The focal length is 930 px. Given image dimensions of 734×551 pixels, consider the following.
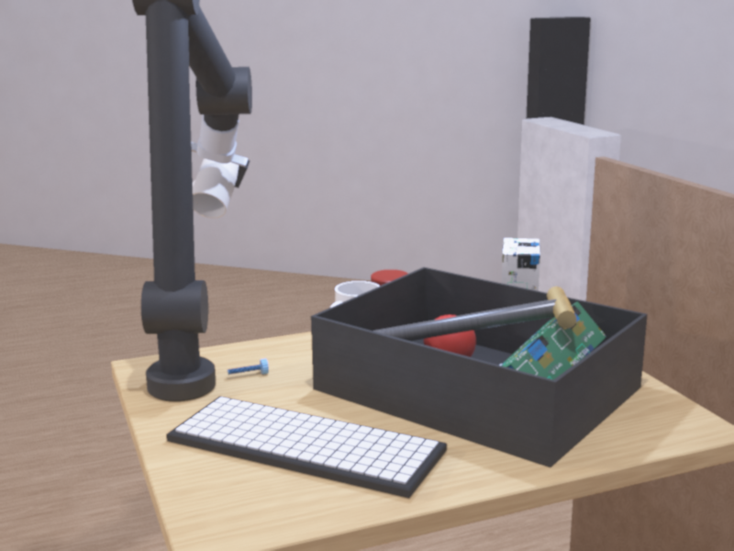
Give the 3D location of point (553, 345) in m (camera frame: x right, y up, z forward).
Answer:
(0.263, -0.099, 1.313)

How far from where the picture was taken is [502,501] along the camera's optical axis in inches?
44.61

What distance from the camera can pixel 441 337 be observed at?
1450 millimetres

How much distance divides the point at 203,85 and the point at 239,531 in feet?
2.562

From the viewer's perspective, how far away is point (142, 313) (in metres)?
1.354

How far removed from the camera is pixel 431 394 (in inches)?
50.46

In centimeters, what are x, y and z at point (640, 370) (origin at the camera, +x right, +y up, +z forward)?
(41.3, -14.3, 140.3)

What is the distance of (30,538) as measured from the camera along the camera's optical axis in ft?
8.325

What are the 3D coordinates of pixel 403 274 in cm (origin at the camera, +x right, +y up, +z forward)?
(6.4, 0.2, 164.1)

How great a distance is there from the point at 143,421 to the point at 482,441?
481 mm

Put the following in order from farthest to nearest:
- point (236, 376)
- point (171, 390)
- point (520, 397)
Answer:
point (236, 376) > point (171, 390) > point (520, 397)

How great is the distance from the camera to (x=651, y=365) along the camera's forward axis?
1698 millimetres

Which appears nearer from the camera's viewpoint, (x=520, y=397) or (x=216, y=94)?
(x=520, y=397)

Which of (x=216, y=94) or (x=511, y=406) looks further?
(x=216, y=94)

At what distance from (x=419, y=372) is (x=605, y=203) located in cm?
67.5

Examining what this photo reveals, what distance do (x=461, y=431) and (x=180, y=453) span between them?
378 millimetres

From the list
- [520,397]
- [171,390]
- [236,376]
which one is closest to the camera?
[520,397]

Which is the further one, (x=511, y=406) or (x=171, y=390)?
(x=171, y=390)

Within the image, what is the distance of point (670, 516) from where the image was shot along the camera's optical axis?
1.702 metres

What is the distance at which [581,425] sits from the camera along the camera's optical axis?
125.0 cm

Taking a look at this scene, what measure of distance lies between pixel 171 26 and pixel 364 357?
55.1 centimetres

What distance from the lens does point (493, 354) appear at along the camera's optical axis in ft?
5.058

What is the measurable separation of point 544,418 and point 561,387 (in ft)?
0.146
